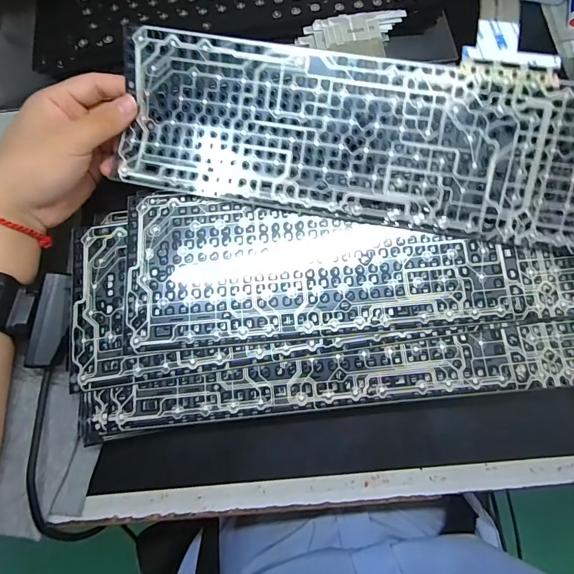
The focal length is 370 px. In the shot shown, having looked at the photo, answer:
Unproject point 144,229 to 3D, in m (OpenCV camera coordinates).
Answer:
(-0.110, -0.047, 0.291)

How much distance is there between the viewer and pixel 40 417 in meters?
0.297

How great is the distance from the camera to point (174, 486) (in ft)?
0.994

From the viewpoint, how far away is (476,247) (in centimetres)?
27.8

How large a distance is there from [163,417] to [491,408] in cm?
24.7

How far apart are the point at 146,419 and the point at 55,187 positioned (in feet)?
0.582

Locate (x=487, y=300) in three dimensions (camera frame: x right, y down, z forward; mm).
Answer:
(150, 7, 277)

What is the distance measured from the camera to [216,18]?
0.333 m

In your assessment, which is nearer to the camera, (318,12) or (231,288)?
(231,288)

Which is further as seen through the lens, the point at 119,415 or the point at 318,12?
the point at 318,12

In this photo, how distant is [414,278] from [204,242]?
0.162 m

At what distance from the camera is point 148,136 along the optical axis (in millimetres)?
282

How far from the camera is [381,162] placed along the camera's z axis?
0.268 m

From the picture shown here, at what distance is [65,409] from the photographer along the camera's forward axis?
1.000ft

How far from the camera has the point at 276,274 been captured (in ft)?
0.929

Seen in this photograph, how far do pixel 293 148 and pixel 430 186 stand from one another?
108 mm

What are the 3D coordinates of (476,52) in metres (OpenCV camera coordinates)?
(0.137, -0.169, 0.240)

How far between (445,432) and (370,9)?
38.2 cm

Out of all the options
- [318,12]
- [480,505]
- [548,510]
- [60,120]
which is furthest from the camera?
[548,510]

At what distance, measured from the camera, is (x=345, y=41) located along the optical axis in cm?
31.9

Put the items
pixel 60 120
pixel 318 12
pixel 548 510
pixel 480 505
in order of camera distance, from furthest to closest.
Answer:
pixel 548 510
pixel 480 505
pixel 318 12
pixel 60 120

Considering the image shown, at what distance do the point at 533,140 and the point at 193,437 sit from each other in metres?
0.333

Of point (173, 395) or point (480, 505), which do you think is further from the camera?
point (480, 505)
